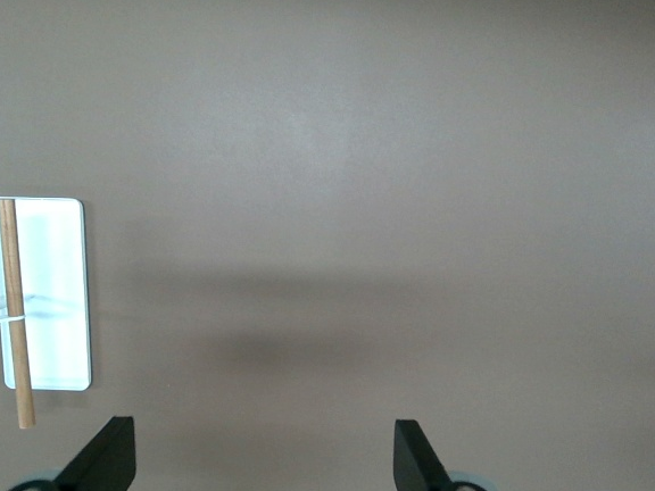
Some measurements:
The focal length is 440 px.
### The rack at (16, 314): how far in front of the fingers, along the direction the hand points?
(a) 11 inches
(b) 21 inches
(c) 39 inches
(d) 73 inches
(a)

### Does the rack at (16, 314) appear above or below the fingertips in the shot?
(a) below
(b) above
(b)

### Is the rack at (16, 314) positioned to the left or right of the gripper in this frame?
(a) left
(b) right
(a)

